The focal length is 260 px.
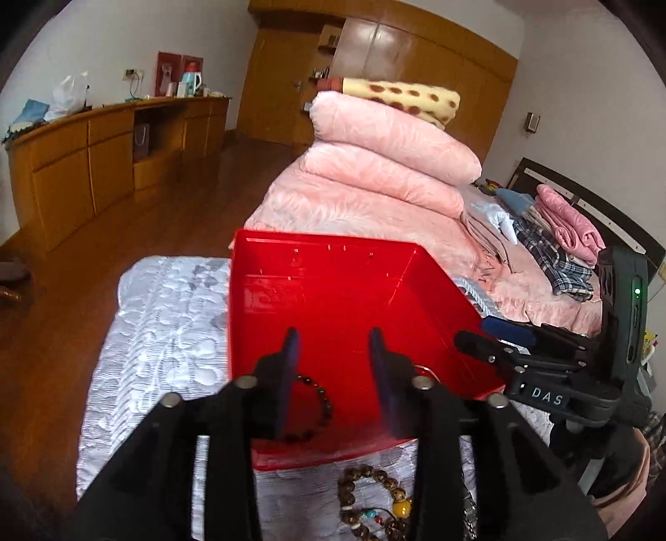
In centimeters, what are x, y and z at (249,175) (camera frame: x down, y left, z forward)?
(-80.6, 70.7, 192.3)

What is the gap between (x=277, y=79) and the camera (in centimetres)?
282.4

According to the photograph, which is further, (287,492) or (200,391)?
(200,391)

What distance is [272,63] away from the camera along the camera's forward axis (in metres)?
2.675

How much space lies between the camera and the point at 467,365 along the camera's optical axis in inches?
9.83

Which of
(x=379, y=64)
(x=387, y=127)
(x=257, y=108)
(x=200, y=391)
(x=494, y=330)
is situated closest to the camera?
(x=200, y=391)

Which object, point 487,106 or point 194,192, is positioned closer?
point 194,192

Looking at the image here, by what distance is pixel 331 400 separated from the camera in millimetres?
203

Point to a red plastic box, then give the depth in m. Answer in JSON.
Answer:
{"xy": [333, 291], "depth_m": 0.322}

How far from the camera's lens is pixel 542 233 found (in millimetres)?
882

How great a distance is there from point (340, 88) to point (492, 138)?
3.117 m

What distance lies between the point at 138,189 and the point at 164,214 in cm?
41.9

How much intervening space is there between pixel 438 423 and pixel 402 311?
0.279 metres

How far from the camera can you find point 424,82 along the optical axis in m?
2.379

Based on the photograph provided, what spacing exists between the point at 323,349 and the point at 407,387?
18.0cm

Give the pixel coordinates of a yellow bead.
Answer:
(401, 509)

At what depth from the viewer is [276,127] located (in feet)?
10.606

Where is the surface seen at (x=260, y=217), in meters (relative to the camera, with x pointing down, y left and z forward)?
(-0.160, 0.213, 0.701)

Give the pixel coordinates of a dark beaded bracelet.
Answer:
[321, 400]

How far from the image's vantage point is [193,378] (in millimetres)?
182
